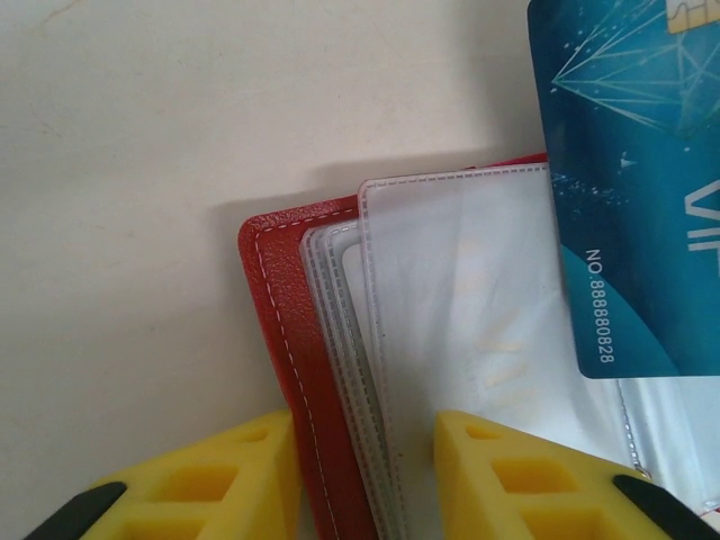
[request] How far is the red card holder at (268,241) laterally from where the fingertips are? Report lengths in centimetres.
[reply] Left by 2.0 centimetres.
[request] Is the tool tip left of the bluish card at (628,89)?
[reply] Yes.
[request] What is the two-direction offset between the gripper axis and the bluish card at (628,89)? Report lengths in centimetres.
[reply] Right by 4.8 centimetres, then up by 6.7 centimetres.
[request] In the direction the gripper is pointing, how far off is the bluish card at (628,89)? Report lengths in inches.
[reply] 0.7 inches.
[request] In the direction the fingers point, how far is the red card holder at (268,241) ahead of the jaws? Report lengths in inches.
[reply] 0.5 inches.
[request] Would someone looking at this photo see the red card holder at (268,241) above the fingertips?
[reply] Yes.
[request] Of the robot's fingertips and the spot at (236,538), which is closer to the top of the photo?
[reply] The robot's fingertips.
